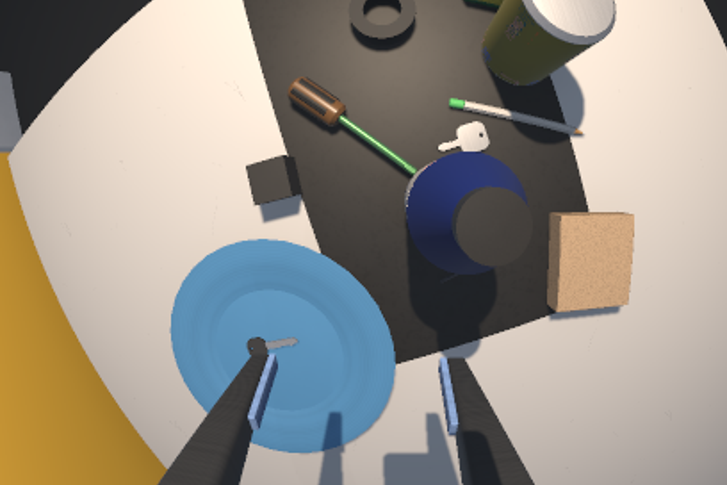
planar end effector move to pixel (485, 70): 10 centimeters right / 10 centimeters up
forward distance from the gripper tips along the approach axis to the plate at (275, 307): 18 centimeters
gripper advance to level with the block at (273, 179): 18 centimeters
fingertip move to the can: 10 centimeters right / 13 centimeters up / 12 centimeters forward
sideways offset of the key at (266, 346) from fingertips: 11 centimeters left
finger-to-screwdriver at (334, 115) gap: 22 centimeters
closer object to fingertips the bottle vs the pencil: The bottle
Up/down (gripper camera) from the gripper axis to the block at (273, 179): Up
